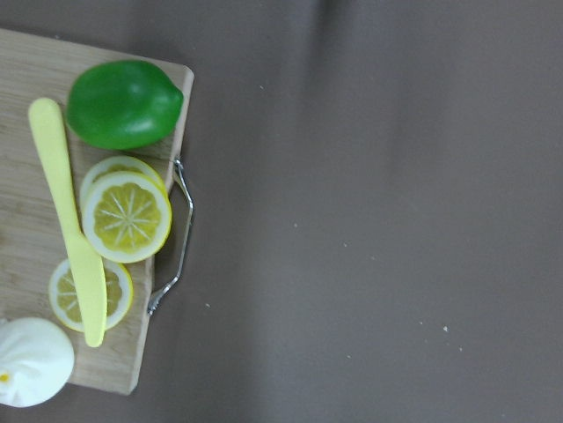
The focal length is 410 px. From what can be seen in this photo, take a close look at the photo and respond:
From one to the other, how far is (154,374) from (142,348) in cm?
2.5

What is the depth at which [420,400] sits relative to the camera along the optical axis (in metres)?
0.308

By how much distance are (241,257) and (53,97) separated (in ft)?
0.556

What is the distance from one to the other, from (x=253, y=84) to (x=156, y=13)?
8.4 cm

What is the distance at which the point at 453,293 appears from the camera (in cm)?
29.9

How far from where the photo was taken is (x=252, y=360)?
0.308 m

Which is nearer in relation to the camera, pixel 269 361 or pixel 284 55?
pixel 284 55

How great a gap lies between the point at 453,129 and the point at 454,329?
146 mm

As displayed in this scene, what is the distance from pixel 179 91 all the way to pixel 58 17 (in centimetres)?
12.0

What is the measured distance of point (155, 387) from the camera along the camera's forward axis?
311 mm

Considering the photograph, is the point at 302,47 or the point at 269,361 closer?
the point at 302,47

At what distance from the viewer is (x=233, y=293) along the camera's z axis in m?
0.303

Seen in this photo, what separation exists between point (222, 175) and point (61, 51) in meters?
0.135

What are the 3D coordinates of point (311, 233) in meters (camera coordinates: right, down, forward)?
(0.021, 0.017, 0.297)

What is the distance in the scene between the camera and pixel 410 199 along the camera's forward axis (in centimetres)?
29.3

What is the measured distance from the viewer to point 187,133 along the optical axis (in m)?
0.292

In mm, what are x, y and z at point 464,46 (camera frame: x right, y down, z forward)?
(127, -114, 282)

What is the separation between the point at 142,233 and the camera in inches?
10.50

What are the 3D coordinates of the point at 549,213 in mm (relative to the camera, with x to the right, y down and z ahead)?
(192, 2, 292)

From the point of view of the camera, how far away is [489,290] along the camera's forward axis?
0.298 metres
